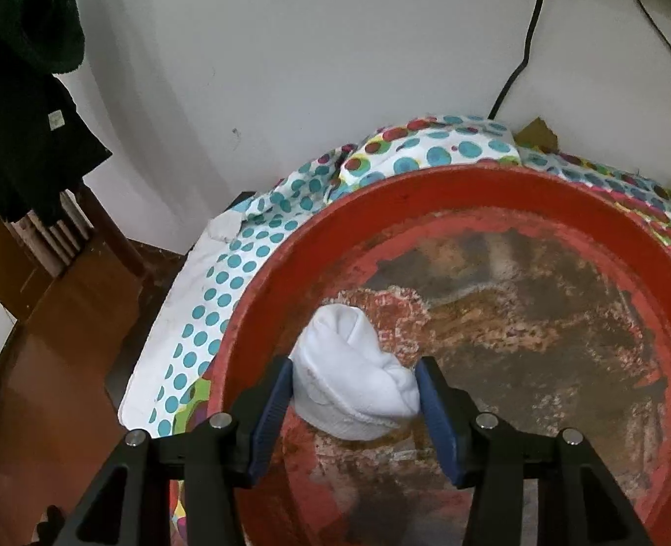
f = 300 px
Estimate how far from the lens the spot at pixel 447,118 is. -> Close to 31.0 cm.
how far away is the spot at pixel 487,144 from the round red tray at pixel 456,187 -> approx 9.1 cm
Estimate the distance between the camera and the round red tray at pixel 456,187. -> 22.5 cm or so.
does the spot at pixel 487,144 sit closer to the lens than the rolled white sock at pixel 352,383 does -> nope
